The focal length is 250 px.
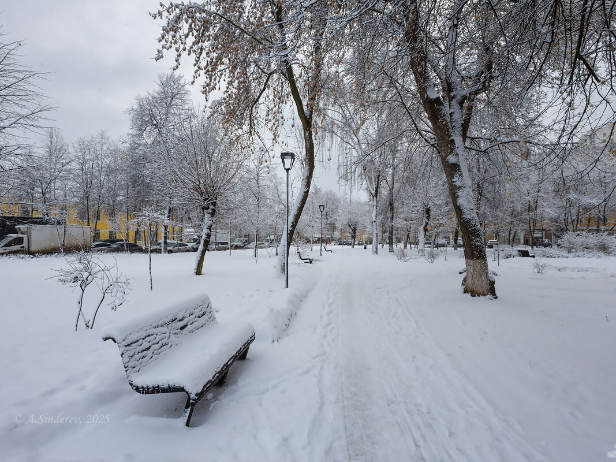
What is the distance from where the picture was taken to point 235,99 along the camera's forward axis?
23.7 feet

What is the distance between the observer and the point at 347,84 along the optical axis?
17.3 ft

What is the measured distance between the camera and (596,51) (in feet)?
9.16

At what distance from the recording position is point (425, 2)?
4.39 metres

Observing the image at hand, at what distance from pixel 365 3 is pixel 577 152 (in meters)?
6.63

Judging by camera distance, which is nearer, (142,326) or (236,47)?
(142,326)

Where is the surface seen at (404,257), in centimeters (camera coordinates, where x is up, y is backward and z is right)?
(-165, -1605, 595)

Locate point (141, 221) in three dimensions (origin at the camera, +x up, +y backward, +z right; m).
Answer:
(0.32, -7.91, -5.44)

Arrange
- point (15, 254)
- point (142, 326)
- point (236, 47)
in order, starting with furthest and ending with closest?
point (15, 254) > point (236, 47) > point (142, 326)

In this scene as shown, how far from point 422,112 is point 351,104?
7.60 feet

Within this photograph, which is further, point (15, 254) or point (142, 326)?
point (15, 254)

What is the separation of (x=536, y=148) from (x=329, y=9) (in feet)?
22.9

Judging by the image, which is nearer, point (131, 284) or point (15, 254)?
point (131, 284)

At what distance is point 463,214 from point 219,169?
324 inches

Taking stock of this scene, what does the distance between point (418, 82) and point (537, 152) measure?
4021 millimetres

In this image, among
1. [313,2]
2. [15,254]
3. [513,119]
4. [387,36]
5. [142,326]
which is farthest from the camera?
[15,254]

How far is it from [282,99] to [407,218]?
18.5m

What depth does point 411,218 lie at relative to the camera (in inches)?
912

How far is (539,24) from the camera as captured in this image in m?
4.51

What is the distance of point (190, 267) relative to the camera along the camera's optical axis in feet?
39.9

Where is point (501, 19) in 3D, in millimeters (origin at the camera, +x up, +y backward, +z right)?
(3068, -3829, 2798)

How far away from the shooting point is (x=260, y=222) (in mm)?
18641

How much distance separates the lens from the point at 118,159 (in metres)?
22.2
